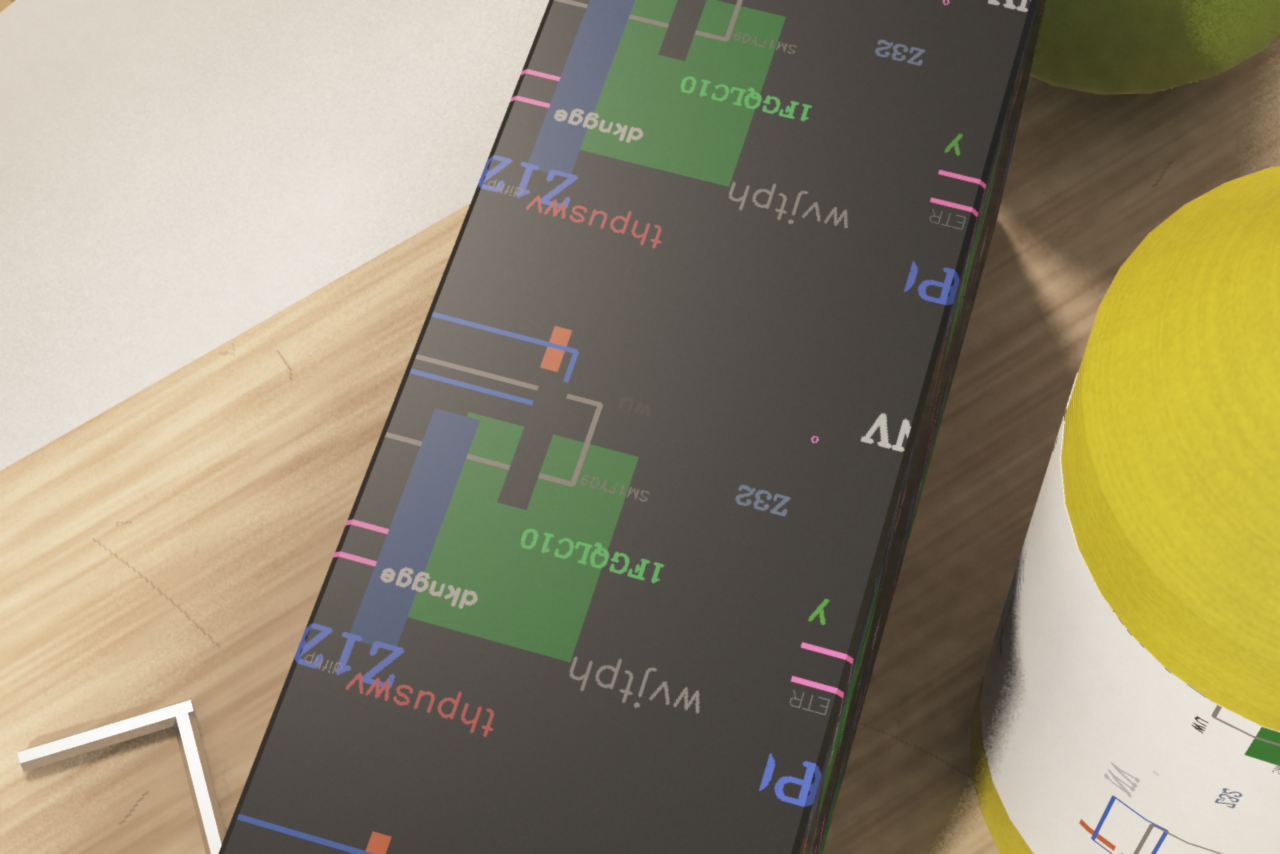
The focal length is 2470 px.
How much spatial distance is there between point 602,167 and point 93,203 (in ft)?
0.472

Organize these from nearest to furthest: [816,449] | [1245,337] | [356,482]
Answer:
[1245,337]
[816,449]
[356,482]

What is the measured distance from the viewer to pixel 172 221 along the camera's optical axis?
41.7 cm

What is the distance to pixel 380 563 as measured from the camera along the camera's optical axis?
0.281m

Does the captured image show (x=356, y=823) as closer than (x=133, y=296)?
Yes

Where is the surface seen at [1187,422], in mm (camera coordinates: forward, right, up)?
(257, 57, 0)

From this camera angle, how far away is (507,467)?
0.939ft

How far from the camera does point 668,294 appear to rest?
0.973 feet

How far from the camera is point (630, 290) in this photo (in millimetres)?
297

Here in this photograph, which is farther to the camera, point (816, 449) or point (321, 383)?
point (321, 383)

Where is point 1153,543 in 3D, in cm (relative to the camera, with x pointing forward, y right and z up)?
(26.1, 5.4, -1.2)

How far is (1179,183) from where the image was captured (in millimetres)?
417

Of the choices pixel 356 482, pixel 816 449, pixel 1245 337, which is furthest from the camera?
pixel 356 482

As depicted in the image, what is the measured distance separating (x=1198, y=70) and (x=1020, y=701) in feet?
0.403

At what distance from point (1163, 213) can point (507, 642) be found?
182mm

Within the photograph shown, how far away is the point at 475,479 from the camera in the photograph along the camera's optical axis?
0.937 ft

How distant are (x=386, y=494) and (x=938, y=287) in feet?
0.231

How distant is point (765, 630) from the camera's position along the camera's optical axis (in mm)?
277

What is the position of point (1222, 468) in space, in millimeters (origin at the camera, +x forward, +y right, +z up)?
(253, 60, -4)

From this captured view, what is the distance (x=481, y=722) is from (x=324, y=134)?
0.177m

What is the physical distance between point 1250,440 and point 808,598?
0.178 ft

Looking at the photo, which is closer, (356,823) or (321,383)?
(356,823)

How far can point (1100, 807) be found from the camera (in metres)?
0.317
